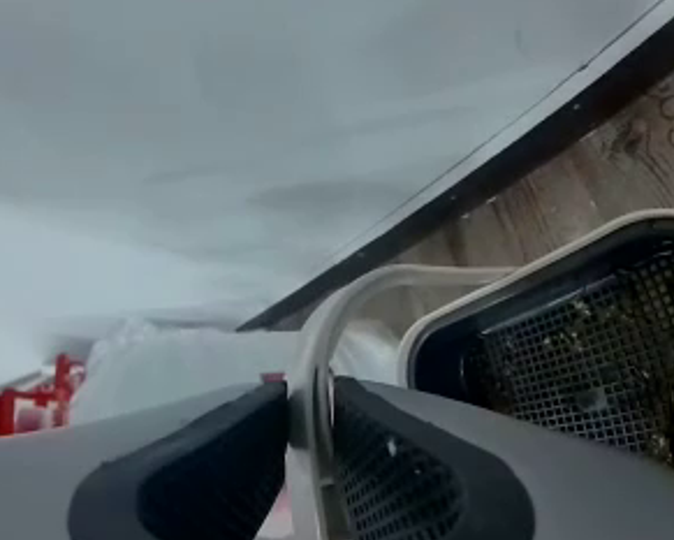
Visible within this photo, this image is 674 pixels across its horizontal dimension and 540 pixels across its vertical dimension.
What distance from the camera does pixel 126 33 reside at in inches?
6.03

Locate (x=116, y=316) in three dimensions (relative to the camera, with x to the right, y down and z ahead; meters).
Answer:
(-0.439, 0.106, 0.634)

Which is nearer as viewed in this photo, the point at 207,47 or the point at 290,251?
the point at 207,47

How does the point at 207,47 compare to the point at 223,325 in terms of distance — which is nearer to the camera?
the point at 207,47

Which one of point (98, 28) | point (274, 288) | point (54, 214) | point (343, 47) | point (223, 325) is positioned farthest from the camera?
point (223, 325)

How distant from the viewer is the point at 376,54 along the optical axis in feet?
0.689

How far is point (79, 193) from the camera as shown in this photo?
278 mm

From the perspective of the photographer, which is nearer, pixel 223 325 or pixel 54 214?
pixel 54 214

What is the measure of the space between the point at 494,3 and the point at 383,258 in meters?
0.408

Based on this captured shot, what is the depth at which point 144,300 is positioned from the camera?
0.572 meters

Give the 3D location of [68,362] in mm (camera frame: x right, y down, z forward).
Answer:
(-566, 220, 631)

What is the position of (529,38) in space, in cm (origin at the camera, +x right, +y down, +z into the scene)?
(14.9, -16.6, 21.2)

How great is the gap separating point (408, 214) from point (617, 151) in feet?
0.819

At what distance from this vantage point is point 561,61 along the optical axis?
0.237 metres

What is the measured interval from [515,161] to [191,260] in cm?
42.9

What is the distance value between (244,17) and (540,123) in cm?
29.4

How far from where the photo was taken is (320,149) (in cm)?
29.8

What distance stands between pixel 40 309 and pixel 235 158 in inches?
22.21

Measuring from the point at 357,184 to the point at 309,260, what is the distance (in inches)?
7.86

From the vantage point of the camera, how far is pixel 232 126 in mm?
248

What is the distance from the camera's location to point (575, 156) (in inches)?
13.20

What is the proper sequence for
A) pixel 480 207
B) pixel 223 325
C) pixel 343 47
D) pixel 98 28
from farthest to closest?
pixel 223 325 > pixel 480 207 > pixel 343 47 > pixel 98 28

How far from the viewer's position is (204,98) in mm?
215
